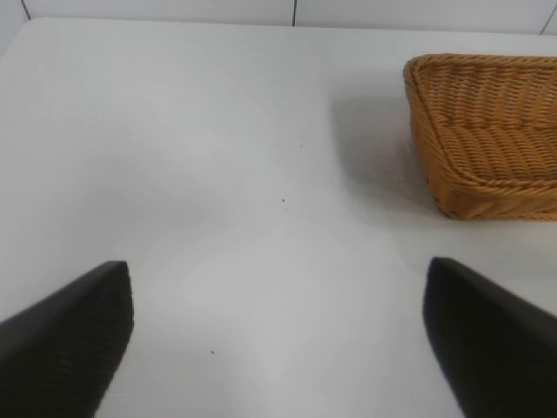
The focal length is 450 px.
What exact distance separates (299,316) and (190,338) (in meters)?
0.093

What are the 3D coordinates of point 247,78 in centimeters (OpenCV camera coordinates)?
(-4.7, -15.5, 58.9)

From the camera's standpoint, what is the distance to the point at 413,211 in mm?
468

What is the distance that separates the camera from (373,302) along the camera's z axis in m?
0.400

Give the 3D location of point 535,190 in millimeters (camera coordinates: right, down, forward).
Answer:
(215, -6, 386)

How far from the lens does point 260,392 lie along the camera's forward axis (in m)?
0.347

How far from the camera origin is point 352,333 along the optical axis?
1.251ft

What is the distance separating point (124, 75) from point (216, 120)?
5.69 inches

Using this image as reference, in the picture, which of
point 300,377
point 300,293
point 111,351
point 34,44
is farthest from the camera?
point 34,44

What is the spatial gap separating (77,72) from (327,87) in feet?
1.046

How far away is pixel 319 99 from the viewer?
0.572 meters

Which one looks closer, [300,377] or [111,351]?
[111,351]

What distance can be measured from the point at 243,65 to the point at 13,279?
0.373 m

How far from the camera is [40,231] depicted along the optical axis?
16.72 inches

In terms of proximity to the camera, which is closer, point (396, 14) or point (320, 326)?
point (320, 326)

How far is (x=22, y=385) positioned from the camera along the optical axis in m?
0.068

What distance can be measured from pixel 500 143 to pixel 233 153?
0.305 meters

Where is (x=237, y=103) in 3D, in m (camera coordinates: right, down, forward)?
(-0.058, -0.116, 0.558)

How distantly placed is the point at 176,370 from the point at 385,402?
6.46 inches

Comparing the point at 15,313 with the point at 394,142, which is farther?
the point at 394,142

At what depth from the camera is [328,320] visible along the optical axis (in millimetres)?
387

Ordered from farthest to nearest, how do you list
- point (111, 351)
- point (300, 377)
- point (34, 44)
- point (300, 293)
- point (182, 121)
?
point (34, 44) → point (182, 121) → point (300, 293) → point (300, 377) → point (111, 351)

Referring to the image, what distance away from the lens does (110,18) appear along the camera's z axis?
2.157 feet
